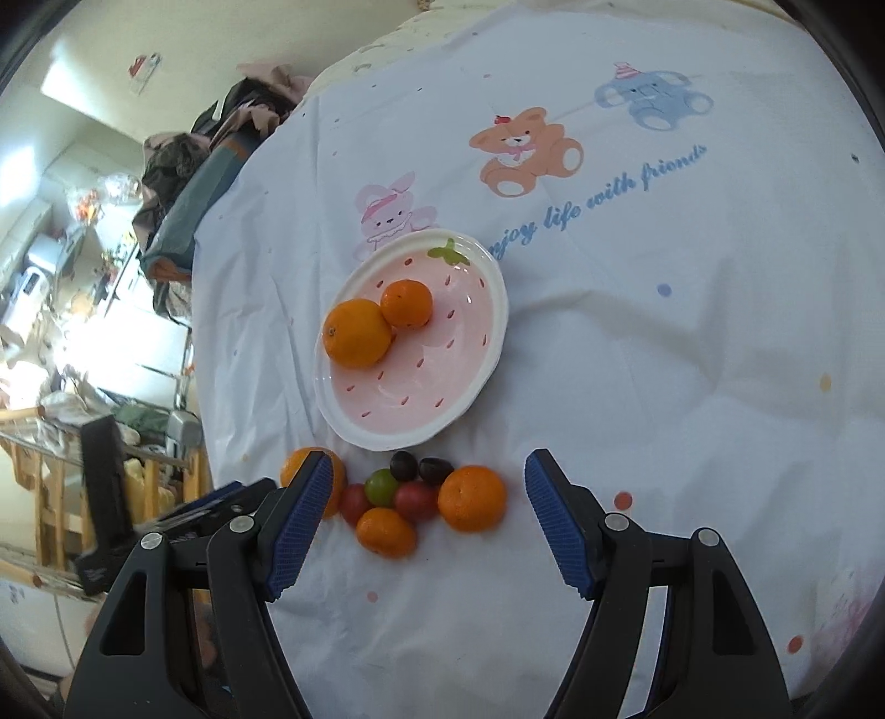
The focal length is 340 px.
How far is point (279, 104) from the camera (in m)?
0.846
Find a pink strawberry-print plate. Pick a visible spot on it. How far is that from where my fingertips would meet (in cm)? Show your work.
Where the fingertips would meet: at (432, 461), depth: about 12.9 cm
Pink strawberry-print plate: at (435, 370), depth: about 27.5 cm
Ahead = object depth - fingertip depth = 27.5 - 12.9 = 14.6 cm
Right of the fingertips: about 0.3 cm
Down from the fingertips: about -3.4 cm
Total distance = sqrt(ahead^2 + right^2 + down^2) = sqrt(14.6^2 + 0.3^2 + (-3.4)^2) = 15.0 cm
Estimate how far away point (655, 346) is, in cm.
17.5
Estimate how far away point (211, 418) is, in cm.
42.9
